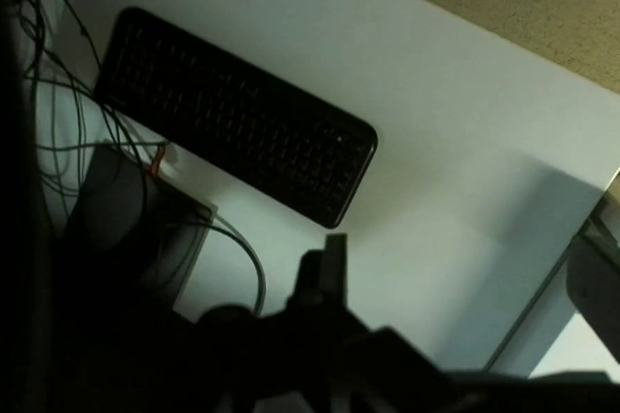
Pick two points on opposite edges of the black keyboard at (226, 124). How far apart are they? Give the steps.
Actual span ≈ 16.3 cm
Edge pixels: (208, 161), (255, 67)
Span in pixels = √((255 − 208)² + (161 − 67)²) = 105 px
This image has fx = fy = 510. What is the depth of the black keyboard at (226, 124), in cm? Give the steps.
Depth = focal length × actual span / span in pixels = 510 × 16.3 / 105 = 79.2 cm
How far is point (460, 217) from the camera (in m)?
0.712
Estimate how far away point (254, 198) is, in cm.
79.8
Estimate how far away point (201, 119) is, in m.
0.781
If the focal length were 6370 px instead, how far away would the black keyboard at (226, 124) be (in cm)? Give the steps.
Depth = focal length × actual span / span in pixels = 6370 × 16.3 / 105 = 988.9 cm
